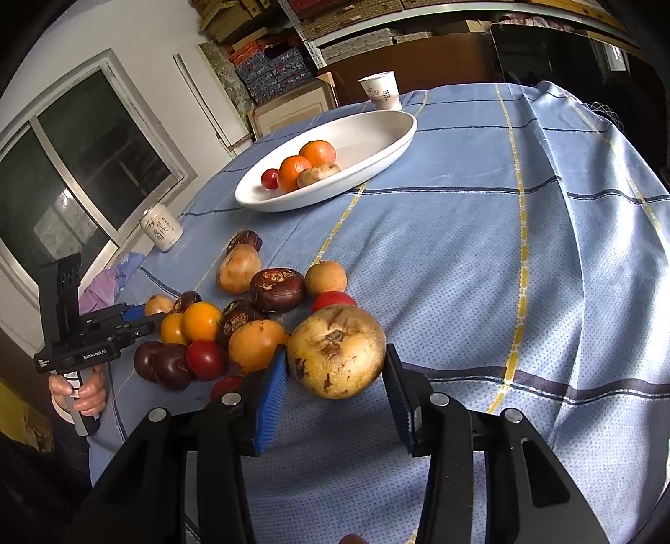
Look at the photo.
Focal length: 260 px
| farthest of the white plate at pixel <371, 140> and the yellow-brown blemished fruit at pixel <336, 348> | white plate |
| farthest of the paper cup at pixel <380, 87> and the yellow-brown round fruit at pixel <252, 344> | paper cup |
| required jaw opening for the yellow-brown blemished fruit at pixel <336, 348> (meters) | 0.04 |
